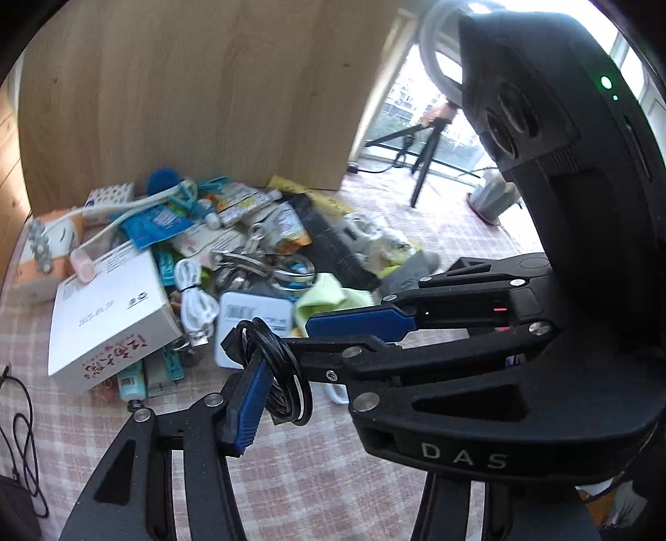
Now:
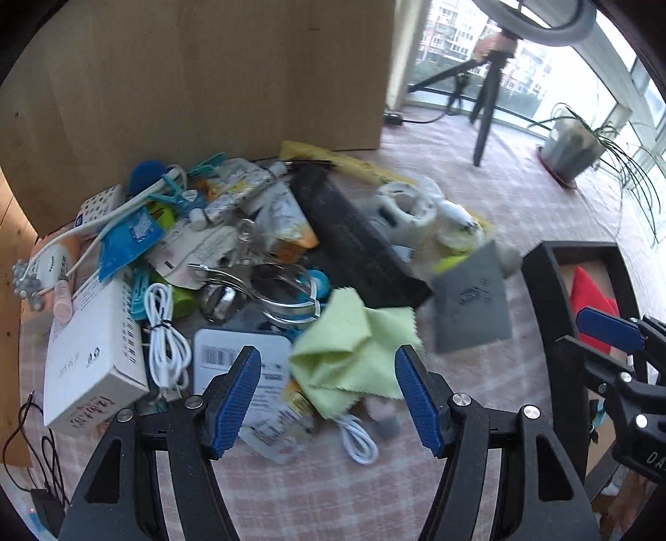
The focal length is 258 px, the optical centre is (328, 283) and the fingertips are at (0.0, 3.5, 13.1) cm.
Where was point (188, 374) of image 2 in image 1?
[213, 326]
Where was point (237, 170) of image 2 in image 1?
[241, 191]
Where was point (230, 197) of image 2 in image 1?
[240, 209]
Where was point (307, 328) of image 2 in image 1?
[305, 292]
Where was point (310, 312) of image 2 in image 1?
[307, 282]
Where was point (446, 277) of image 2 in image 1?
[388, 276]
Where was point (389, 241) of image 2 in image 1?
[352, 249]
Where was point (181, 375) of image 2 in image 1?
[208, 325]
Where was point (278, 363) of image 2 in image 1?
[283, 319]
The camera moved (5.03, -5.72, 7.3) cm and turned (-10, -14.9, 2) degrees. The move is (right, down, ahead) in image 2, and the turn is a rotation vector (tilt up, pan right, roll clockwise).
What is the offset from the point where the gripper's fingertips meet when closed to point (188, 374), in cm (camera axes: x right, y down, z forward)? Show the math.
Same point in image 1: (213, 326)
Lens distortion: too large to triangulate
Estimated depth ≈ 14.3 cm
Right of the camera ≈ -9.1 cm
Down from the camera ≈ 5.9 cm
From the fingertips = (right, down, depth) − fingertips = (-9.1, 5.9, 14.3) − (0.0, 3.5, 13.1) = (-9.1, 2.4, 1.2) cm
Between the fingers? no
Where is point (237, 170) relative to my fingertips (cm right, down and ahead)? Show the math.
Same point in image 1: (241, 191)
Lens distortion: large, but it has little effect on this depth
With the camera's turn undone = (241, 191) rotated by (10, 14.9, -2) degrees = (303, 145)
Disparity in x = 303 − 237 = 66 px
Pixels from centre = 303 − 328 = -25 px
Depth = (focal length × move right − pixels from centre × move ahead) ÷ disparity = (258 × 5.03 − (-25) × 7.3) ÷ 66 = (1297.74 − (-182.5)) ÷ 66 = 1480.24 ÷ 66 = 22.4 cm
Right of the camera ≈ -8.9 cm
Down from the camera ≈ -11.1 cm
From the fingertips = (right, down, depth) − fingertips = (-8.9, -11.1, 22.4) − (0.0, 3.5, 13.1) = (-8.9, -14.6, 9.3) cm
Between the fingers? no
